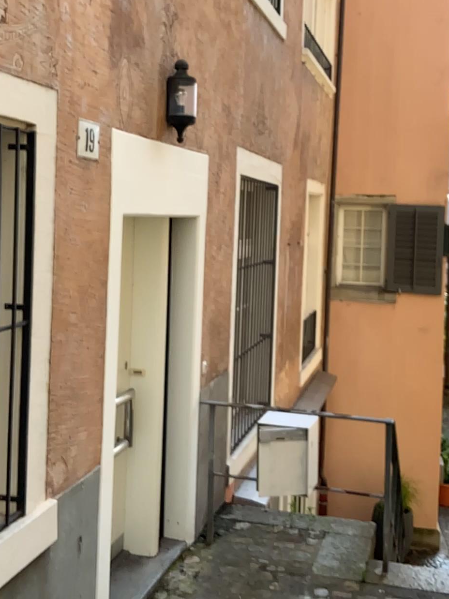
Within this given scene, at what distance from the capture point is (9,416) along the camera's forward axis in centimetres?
291

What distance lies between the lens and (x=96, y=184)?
3.28m

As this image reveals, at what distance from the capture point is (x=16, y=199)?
2.83 metres

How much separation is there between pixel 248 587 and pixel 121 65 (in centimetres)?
287

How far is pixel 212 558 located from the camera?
4.78 metres

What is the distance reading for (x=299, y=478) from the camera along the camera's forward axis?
4.58m

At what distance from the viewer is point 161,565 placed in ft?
15.2

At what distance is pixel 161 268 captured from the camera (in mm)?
4667

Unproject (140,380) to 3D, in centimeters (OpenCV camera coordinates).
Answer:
(-50, 47, 465)

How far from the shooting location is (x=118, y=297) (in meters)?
4.22

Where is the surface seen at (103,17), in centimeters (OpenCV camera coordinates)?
(-52, -120, 325)

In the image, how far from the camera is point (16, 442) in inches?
115

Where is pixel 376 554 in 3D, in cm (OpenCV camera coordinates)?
(92, 155, 490)

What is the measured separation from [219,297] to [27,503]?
2.30 meters
